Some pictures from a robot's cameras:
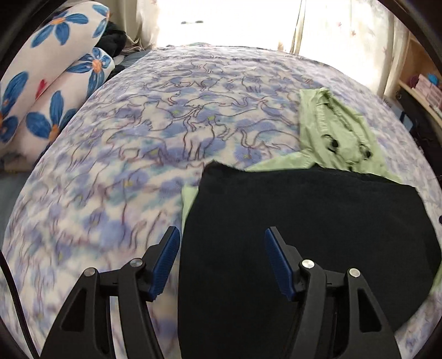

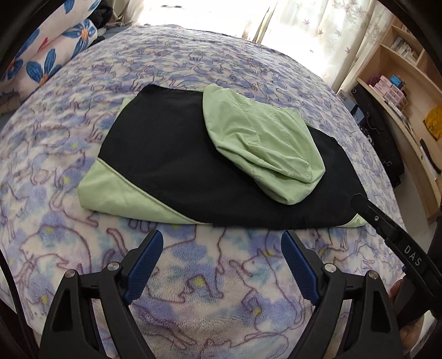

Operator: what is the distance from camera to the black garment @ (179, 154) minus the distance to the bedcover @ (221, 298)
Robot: My estimate is 8.1 centimeters.
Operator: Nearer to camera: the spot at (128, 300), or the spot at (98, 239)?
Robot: The spot at (128, 300) sits closer.
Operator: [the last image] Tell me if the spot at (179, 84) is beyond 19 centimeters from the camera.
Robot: Yes.
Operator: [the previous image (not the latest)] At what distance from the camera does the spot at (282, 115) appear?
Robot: Roughly 33.2 centimeters from the viewpoint.
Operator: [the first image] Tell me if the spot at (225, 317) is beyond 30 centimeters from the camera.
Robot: No.
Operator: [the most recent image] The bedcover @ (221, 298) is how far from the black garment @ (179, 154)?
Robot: They're about 19.2 centimeters apart.
